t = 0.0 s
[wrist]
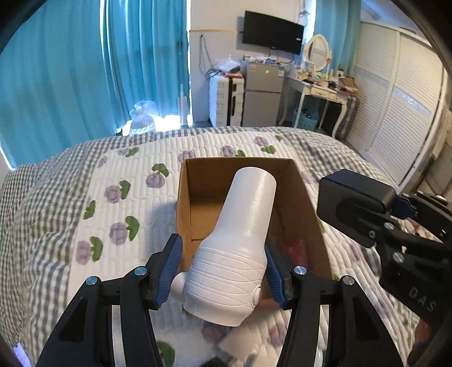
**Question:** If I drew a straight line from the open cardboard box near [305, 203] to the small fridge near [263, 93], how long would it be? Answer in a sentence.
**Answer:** It's about 1657 mm.

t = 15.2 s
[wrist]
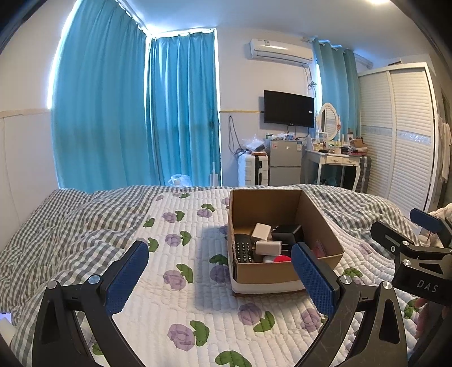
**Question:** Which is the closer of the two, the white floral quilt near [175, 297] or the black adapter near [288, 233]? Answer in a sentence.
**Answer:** It looks like the white floral quilt is nearer.

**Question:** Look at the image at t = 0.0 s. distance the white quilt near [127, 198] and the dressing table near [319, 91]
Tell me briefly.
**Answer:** Estimated: 1996 mm.

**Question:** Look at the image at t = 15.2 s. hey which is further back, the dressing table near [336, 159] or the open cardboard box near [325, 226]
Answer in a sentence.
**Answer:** My answer is the dressing table.

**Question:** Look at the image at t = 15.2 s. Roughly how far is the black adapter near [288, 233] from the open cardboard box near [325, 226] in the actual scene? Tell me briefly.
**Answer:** About 83 mm apart.

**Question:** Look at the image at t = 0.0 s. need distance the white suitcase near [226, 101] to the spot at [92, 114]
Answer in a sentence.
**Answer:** The distance is about 1288 mm.

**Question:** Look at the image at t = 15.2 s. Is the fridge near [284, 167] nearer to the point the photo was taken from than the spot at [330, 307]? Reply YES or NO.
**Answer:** NO

